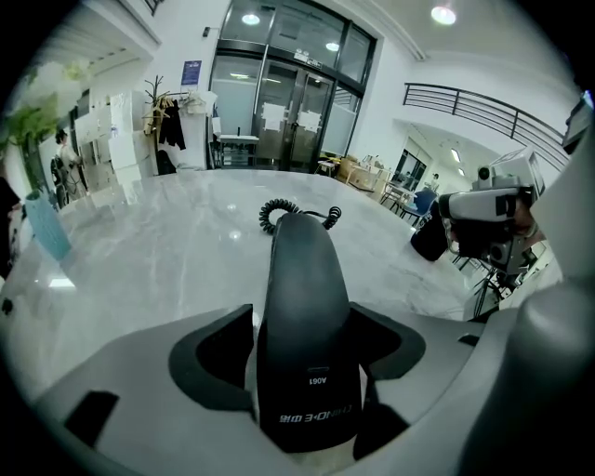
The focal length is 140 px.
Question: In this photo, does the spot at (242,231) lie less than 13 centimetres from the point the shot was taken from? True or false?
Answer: False

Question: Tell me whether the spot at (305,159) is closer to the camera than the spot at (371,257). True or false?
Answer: False

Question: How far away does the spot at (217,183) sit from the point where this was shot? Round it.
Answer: 33 centimetres

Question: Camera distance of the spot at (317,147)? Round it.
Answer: 302 centimetres

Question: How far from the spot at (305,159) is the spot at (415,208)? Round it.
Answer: 259 centimetres

